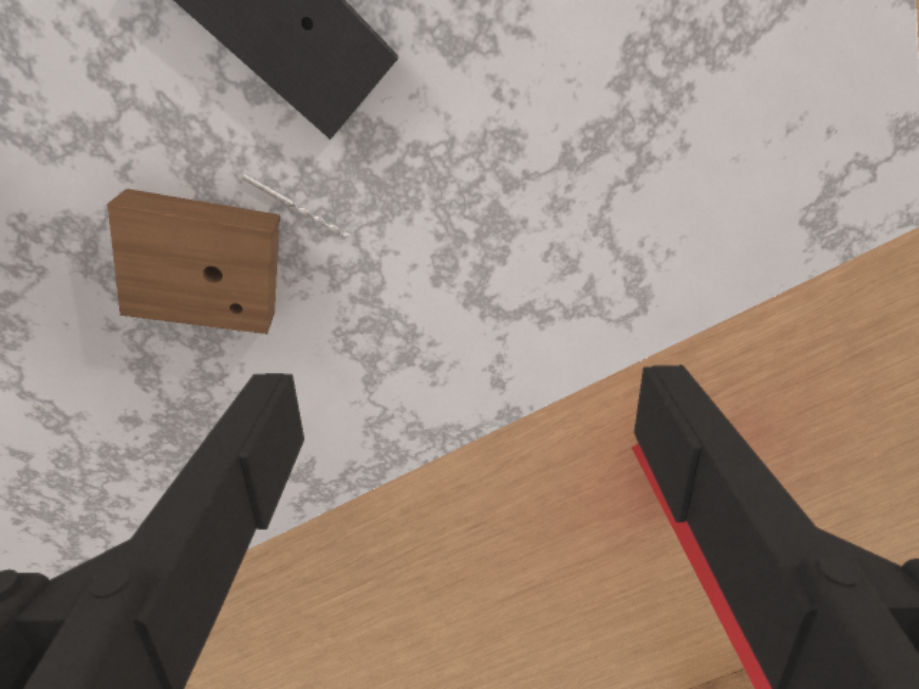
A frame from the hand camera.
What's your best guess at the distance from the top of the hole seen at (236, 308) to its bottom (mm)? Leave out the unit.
6

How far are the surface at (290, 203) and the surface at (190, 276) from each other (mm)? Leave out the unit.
58

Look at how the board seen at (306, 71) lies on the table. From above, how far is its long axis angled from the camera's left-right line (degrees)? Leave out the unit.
45

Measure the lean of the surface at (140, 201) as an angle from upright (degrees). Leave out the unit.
1

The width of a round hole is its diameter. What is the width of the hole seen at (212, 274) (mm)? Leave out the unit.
9

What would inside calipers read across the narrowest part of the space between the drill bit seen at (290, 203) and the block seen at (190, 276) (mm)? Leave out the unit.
7

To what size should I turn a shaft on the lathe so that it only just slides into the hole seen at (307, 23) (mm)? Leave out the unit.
5

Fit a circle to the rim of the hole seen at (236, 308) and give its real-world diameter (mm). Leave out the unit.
6

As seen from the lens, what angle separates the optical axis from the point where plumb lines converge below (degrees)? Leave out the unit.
34

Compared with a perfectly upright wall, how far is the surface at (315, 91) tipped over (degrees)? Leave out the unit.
90

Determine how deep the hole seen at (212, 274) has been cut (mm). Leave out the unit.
11

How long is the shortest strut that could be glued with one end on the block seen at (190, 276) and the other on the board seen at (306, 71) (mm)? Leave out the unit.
48

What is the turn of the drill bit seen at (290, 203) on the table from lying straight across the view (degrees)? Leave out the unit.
35

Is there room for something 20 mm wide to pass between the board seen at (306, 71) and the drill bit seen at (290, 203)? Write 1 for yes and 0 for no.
1

